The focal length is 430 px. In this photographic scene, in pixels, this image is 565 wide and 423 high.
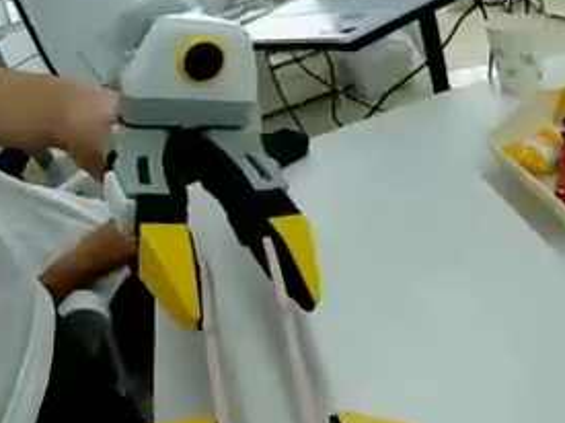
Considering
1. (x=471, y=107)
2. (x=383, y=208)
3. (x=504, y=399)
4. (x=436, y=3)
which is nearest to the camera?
(x=504, y=399)

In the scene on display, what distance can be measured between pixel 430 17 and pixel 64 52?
4.152m

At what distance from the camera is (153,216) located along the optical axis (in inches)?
7.29

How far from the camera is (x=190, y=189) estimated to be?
0.480 metres

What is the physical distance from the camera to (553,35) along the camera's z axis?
265.4 cm

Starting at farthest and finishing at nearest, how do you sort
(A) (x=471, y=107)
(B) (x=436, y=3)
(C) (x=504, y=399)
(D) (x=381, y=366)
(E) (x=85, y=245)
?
1. (E) (x=85, y=245)
2. (B) (x=436, y=3)
3. (A) (x=471, y=107)
4. (D) (x=381, y=366)
5. (C) (x=504, y=399)

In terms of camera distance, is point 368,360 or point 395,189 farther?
point 395,189

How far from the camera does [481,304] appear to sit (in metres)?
0.235

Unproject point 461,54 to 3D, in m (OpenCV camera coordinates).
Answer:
(1.277, -1.125, 2.780)

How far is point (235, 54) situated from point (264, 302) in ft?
0.542

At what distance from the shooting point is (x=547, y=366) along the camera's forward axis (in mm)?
186

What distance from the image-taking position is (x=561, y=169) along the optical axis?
0.272 m

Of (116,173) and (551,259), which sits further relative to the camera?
(551,259)

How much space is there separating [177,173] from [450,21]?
13.266ft

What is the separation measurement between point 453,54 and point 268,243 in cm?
310.5

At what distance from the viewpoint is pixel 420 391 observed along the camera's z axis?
20.4 centimetres

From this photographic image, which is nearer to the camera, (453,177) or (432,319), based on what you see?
(432,319)

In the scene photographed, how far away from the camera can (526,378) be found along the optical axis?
186 mm

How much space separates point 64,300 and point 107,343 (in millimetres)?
98

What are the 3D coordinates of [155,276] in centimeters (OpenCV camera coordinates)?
(-5.2, 2.6, 17.1)

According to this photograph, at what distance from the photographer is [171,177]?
0.218 m

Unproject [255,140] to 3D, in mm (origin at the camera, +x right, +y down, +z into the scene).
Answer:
(-16, -42, 255)

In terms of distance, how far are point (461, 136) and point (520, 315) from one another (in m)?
0.225
